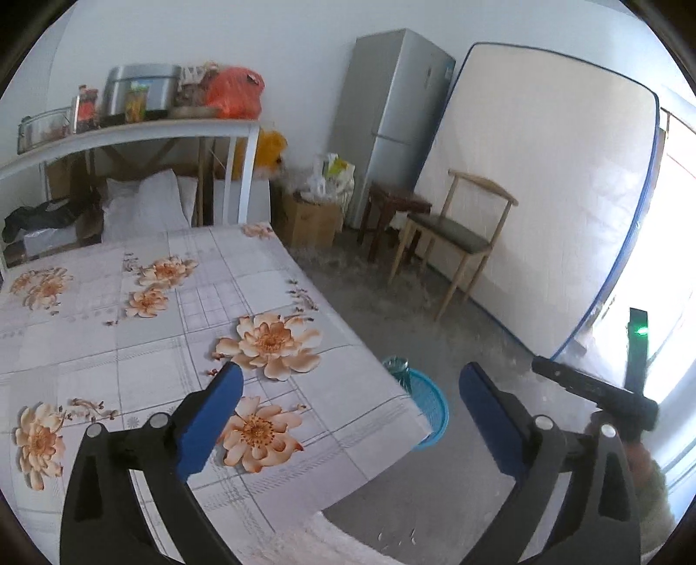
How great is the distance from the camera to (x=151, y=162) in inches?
45.15

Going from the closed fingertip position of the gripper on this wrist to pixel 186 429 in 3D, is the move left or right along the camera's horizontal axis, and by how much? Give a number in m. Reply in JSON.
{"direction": "left", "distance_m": 0.046}

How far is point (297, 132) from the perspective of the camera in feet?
5.642

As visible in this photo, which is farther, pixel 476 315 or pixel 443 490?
pixel 476 315

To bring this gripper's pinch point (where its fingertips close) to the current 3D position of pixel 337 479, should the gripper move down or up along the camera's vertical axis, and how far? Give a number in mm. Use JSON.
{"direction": "down", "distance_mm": 135}

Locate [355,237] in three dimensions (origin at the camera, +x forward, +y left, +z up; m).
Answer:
(1.848, -0.042, 0.370)

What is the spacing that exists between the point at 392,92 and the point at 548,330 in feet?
5.681

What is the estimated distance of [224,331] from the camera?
1.023ft

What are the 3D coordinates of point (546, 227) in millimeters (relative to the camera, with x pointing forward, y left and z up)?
(1114, -1053, 337)

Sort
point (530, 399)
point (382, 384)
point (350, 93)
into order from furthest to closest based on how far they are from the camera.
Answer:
point (350, 93), point (530, 399), point (382, 384)

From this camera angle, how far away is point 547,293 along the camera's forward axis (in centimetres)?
116.4

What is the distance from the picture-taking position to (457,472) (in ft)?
2.095

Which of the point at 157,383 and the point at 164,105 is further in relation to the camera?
the point at 164,105

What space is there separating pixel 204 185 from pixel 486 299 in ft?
5.897

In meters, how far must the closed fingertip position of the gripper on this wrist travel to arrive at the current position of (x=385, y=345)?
0.940

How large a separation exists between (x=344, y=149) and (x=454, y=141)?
2.672 feet

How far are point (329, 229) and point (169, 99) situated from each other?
46.44 inches

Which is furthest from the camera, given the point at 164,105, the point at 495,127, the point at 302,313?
the point at 495,127

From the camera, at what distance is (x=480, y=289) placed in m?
1.498

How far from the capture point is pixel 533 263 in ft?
3.962

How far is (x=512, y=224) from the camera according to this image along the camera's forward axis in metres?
1.273

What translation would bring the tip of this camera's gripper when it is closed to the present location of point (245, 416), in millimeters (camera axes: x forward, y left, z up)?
(97, 102, -88)

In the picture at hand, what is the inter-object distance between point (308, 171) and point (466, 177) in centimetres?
95.9

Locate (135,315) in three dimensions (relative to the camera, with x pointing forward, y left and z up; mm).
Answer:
(282, 295, -34)

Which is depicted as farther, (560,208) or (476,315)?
(476,315)

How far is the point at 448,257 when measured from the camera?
1620mm

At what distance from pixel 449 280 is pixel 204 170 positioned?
1.660 meters
